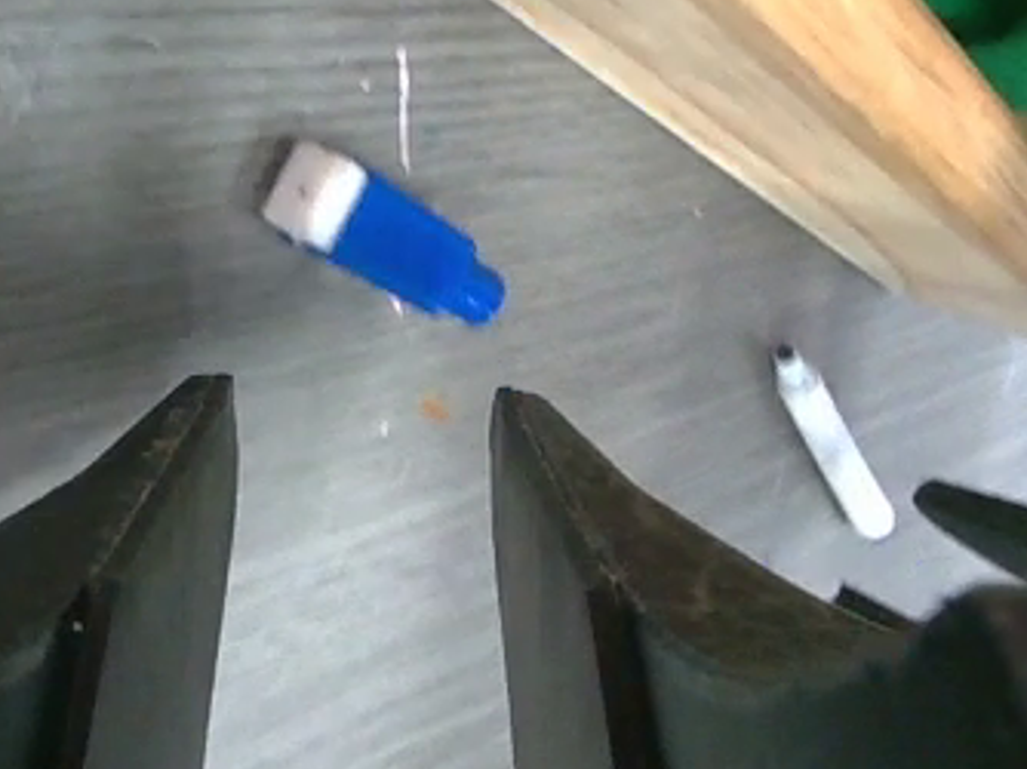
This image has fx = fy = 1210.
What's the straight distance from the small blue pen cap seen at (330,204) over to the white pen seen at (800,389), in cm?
14.0 cm
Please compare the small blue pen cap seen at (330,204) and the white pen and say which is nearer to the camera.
the small blue pen cap
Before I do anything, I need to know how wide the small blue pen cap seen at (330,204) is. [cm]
1.2 cm
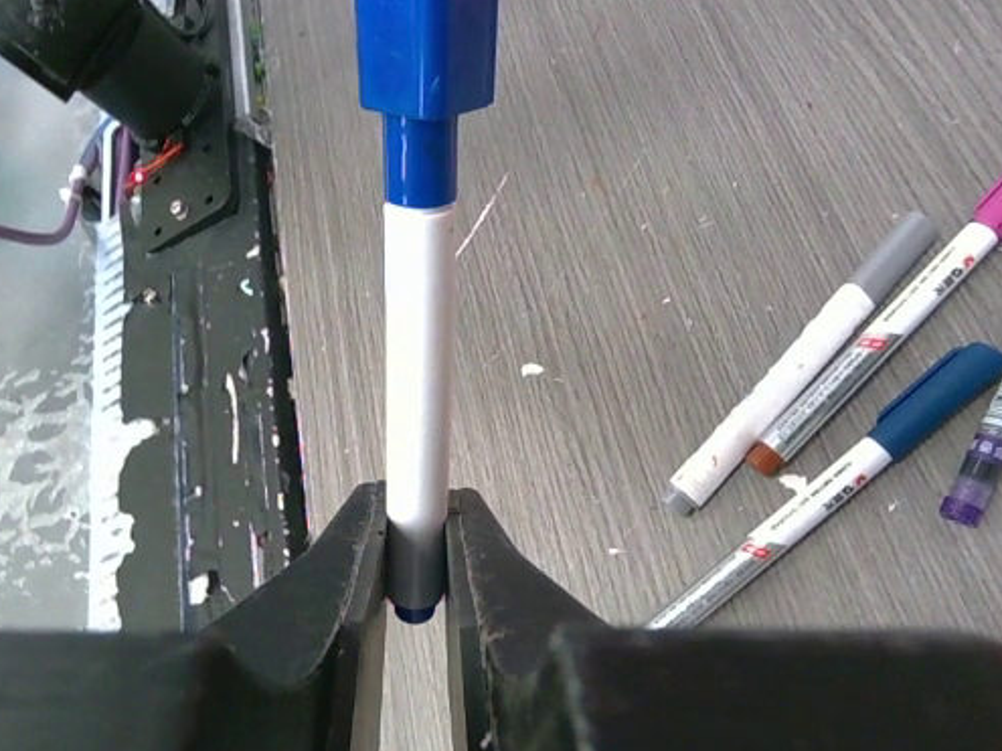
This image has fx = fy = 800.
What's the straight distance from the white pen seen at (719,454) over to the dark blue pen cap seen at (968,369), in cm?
7.4 cm
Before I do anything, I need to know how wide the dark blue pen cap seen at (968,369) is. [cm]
1.4 cm
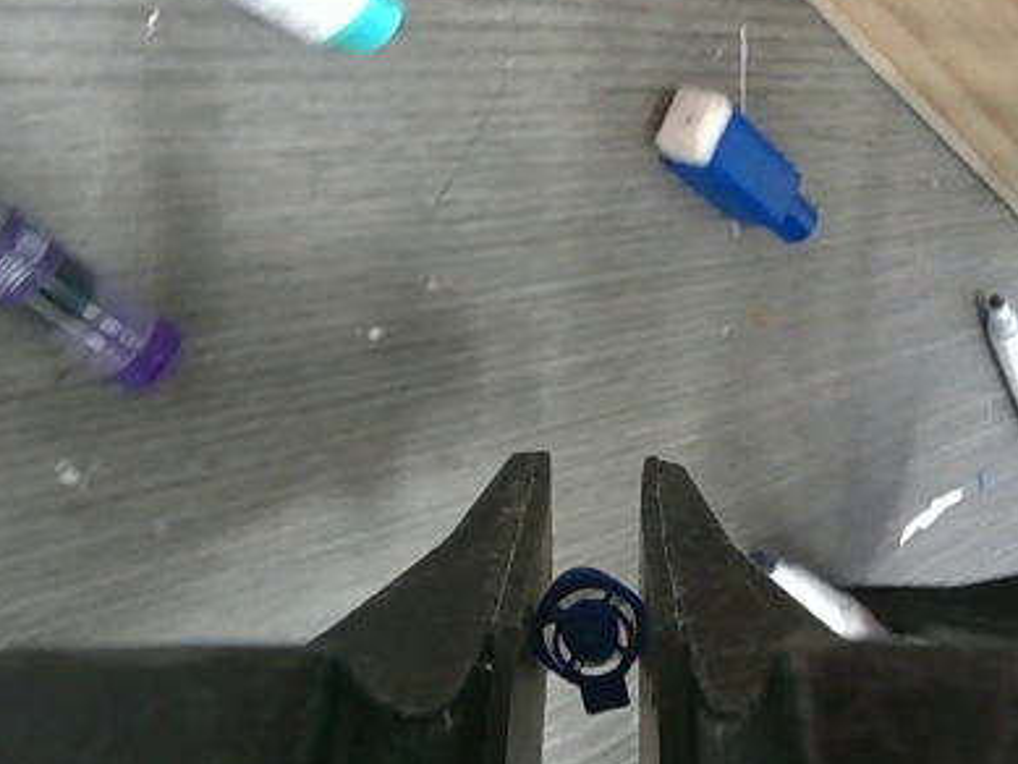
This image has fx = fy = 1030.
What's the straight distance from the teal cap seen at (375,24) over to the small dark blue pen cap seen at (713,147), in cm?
6.5 cm
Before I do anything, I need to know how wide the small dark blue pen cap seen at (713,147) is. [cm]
1.5 cm
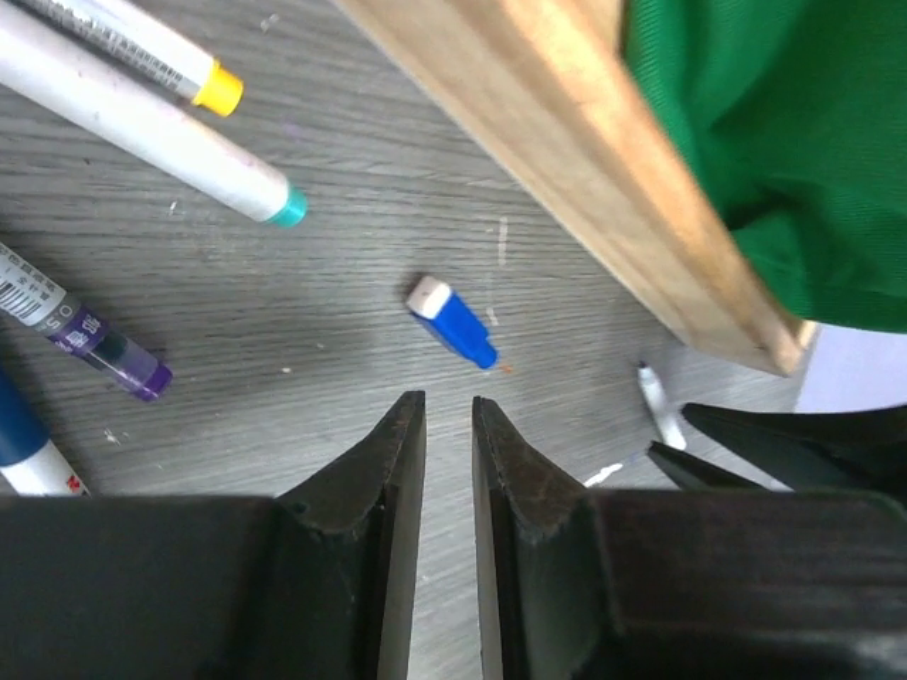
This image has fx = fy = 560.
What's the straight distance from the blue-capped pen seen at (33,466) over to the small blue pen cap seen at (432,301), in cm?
10.5 cm
